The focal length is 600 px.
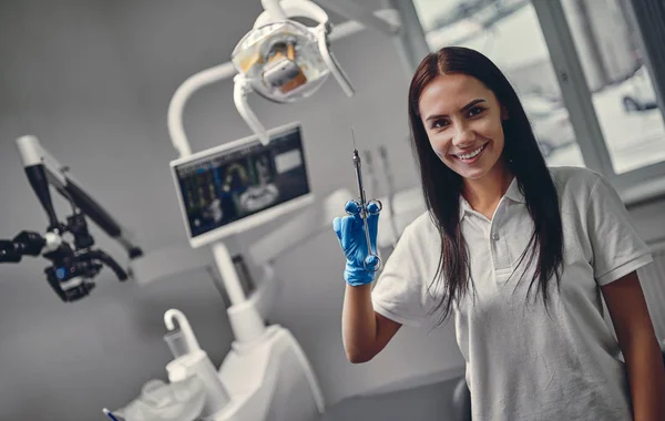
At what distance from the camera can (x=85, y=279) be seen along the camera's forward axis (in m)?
1.74

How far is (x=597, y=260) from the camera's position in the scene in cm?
113

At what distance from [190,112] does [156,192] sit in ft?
1.09

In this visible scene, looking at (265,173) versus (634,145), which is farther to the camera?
(634,145)

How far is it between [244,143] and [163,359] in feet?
2.95

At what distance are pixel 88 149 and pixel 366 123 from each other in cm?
101

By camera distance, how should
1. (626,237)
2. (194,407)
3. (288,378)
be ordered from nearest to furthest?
(626,237), (194,407), (288,378)

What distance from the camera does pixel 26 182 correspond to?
1988 mm

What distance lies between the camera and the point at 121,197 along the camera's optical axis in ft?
7.33

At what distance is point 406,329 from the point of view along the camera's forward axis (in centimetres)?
221

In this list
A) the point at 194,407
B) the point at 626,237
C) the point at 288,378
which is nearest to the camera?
the point at 626,237

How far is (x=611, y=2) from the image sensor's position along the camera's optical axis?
7.36 feet

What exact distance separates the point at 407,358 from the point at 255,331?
23.1 inches

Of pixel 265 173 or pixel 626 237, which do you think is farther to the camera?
pixel 265 173

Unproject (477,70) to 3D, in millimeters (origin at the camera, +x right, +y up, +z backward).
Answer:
(267, 259, -1113)

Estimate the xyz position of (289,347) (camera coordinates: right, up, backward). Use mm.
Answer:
(-146, -469, -2066)

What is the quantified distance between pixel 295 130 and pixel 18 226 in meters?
0.96

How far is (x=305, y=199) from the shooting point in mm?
2027

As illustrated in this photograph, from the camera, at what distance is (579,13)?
7.44 ft

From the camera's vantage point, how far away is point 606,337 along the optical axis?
117 cm

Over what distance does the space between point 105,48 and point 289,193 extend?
0.96 meters

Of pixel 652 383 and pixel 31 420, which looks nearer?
pixel 652 383

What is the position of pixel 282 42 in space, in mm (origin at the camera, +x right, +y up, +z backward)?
(-130, 433, -1557)
